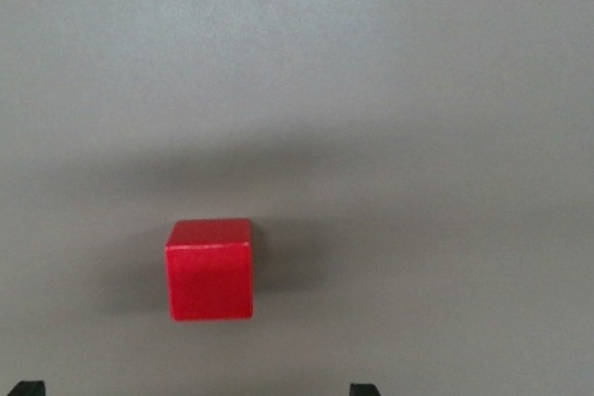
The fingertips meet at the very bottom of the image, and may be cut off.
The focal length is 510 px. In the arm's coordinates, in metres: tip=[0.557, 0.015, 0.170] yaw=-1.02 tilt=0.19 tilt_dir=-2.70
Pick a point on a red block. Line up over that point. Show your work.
Red block: at (208, 250)
Spot straight below the gripper: (218, 246)
Gap right in the picture: about -0.005 m
Gap up in the picture: about -0.003 m
Picture right, in the arm's axes = (cos(yaw), sin(yaw)) = (cos(-1.02), sin(-1.02)) = (0.523, -0.852)
Picture up, in the arm's axes = (-sin(yaw), cos(yaw)) = (0.852, 0.523)
Move = gap right * picture right + gap up * picture up = -0.005 * (0.523, -0.852) + (-0.003) * (0.852, 0.523) = (-0.005, 0.003) m
Target = tip + move = (0.557, 0.015) + (-0.005, 0.003) = (0.552, 0.018) m
Distance to move = sqrt((-0.005)^2 + 0.003^2) = 0.006 m
Lined up before moving (within 0.02 m)? 0.006 < 0.02, so yes
